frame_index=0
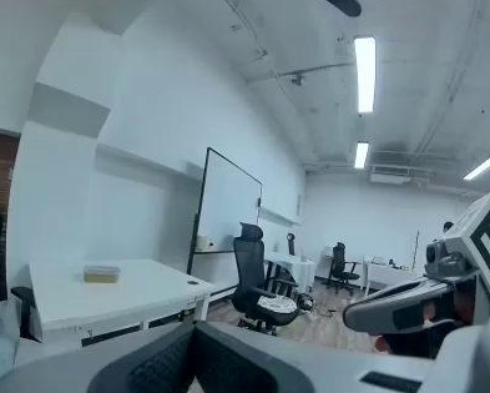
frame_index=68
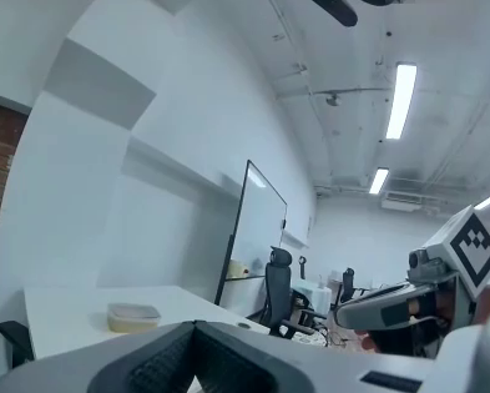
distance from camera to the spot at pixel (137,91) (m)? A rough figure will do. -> 0.6 m
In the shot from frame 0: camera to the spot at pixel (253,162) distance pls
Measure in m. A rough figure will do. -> 2.7 m
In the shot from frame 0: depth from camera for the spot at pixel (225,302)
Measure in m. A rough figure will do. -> 2.2 m
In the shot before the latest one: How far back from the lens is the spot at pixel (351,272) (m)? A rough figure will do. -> 4.2 m
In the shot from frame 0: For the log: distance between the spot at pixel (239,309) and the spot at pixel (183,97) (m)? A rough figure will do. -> 1.9 m
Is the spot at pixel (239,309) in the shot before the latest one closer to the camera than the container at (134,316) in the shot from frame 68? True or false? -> false
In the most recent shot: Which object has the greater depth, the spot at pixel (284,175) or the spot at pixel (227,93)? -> the spot at pixel (284,175)
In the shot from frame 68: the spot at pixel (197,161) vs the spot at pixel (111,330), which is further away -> the spot at pixel (197,161)
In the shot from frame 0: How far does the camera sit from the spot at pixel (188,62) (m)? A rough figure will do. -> 1.6 m
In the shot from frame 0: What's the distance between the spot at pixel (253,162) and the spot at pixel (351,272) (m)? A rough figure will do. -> 3.6 m
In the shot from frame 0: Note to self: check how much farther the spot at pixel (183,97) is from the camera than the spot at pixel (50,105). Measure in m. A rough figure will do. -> 1.0 m
